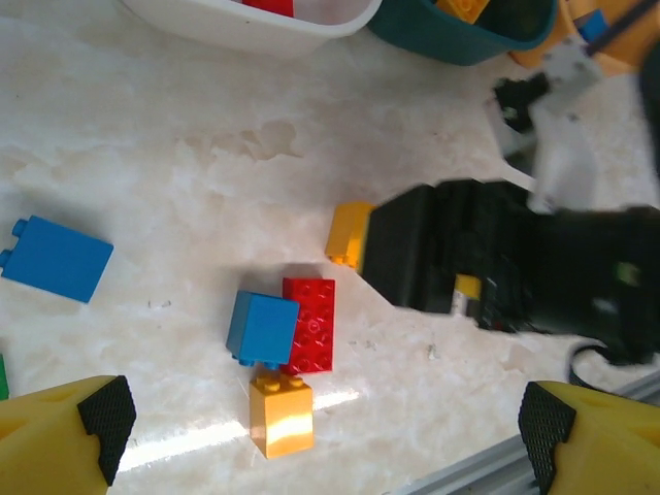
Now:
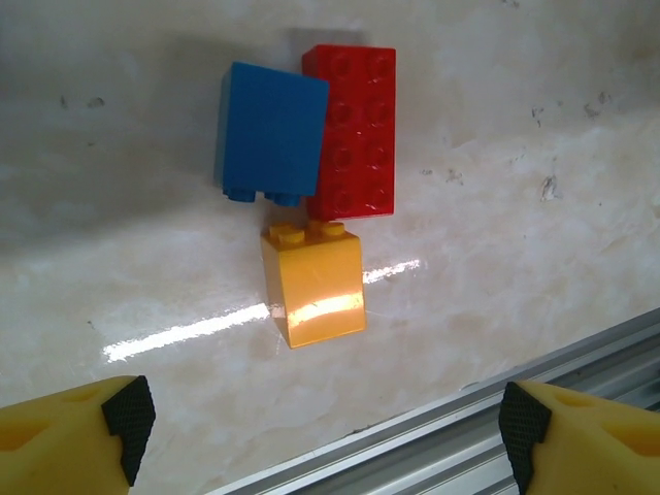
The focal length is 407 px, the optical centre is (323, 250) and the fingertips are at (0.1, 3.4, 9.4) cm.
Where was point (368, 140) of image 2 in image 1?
[319, 330]
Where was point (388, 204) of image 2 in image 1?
[329, 366]
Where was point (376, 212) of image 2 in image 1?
[322, 370]
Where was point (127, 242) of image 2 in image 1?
[168, 386]
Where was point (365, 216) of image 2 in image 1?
[315, 372]
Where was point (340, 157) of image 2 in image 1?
[302, 339]
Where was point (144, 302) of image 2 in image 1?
[172, 426]
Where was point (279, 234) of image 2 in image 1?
[265, 384]
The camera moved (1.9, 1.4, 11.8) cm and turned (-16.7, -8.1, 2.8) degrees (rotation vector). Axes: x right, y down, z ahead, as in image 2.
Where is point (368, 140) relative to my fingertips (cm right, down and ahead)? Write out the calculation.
Match in image 1: (319, 330)
Lens distortion: small
Without the rotation = (319, 330) rotated by (16.7, 8.1, -2.8) degrees = (378, 209)
Disparity in y = 209 − 140 = 69 px
Pixels from centre = 209 − 250 = -41 px
Depth = (focal length × move down − pixels from centre × move ahead) ÷ disparity = (407 × 1.4 − (-41) × 11.8) ÷ 69 = (569.8 − (-483.8)) ÷ 69 = 1053.6 ÷ 69 = 15.3 cm
Right of the camera = (x − centre x) × depth ÷ focal length = (368 − 323) × 15.3 ÷ 407 = 1.7 cm
Down from the camera = (y − centre y) × depth ÷ focal length = (140 − 250) × 15.3 ÷ 407 = -4.1 cm
From the fingertips = (right, down, depth) − fingertips = (1.7, -4.1, 15.3) − (0.1, 3.4, 9.4) = (1.6, -7.5, 5.9) cm
Would closing now pinch that exact spot? no
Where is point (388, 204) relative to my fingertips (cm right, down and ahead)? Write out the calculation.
Match in image 1: (329, 366)
Lens distortion: small
Without the rotation = (329, 366) rotated by (16.7, 8.1, -2.8) degrees = (389, 243)
Disparity in y = 243 − 204 = 39 px
Pixels from centre = 243 − 250 = -7 px
Depth = (focal length × move down − pixels from centre × move ahead) ÷ disparity = (407 × 1.4 − (-7) × 11.8) ÷ 39 = (569.8 − (-82.6)) ÷ 39 = 652.4 ÷ 39 = 16.7 cm
Right of the camera = (x − centre x) × depth ÷ focal length = (388 − 323) × 16.7 ÷ 407 = 2.7 cm
Down from the camera = (y − centre y) × depth ÷ focal length = (204 − 250) × 16.7 ÷ 407 = -1.9 cm
From the fingertips = (right, down, depth) − fingertips = (2.7, -1.9, 16.7) − (0.1, 3.4, 9.4) = (2.6, -5.3, 7.3) cm
Would closing now pinch that exact spot? no
